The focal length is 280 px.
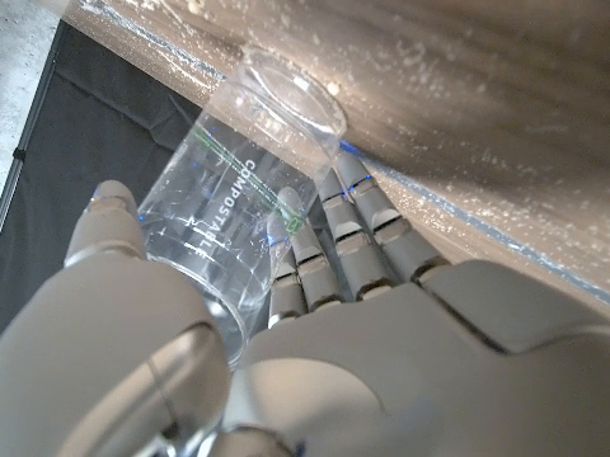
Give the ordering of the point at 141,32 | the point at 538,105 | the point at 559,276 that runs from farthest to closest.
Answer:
the point at 141,32 > the point at 559,276 > the point at 538,105

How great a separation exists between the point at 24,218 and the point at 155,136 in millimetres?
456

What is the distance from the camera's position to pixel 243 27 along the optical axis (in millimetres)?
111

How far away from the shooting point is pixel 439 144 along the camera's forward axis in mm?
107

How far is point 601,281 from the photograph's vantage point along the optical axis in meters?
0.14

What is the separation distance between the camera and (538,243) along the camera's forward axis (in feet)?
0.46

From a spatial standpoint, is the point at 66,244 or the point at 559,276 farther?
the point at 66,244

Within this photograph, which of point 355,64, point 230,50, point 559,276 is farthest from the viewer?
point 559,276

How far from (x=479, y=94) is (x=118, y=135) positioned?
699mm

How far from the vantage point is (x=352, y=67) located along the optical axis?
0.306 ft

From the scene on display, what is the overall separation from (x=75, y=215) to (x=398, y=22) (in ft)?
2.56

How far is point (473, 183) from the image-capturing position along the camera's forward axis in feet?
0.40

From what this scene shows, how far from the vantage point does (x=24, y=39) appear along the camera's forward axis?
0.62m

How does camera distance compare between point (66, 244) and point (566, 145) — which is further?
point (66, 244)

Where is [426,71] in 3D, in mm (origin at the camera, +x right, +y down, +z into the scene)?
(30, -36, 76)

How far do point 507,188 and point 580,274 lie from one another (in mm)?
75

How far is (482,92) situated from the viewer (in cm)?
7.1

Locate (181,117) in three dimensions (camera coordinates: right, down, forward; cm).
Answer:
(-24.7, -20.2, 54.2)

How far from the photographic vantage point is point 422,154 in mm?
123

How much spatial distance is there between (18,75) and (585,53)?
3.294 feet

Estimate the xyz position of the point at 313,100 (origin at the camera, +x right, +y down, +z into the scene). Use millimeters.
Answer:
(3, -47, 115)

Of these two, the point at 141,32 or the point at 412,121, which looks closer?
the point at 412,121

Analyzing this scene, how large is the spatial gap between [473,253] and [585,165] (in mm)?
187
